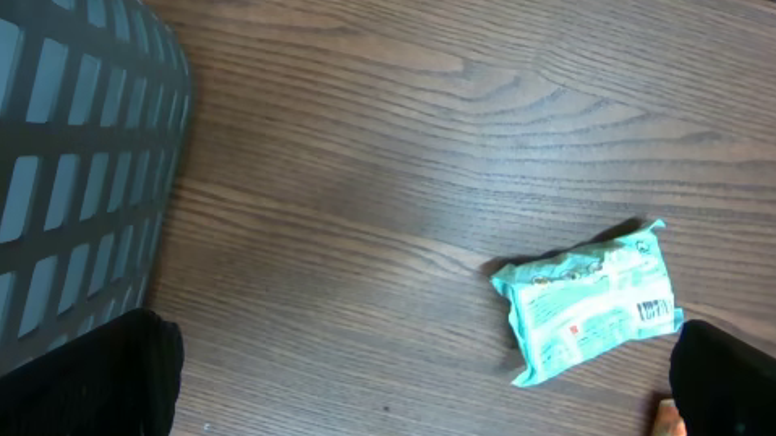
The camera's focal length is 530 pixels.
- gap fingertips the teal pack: 27 cm
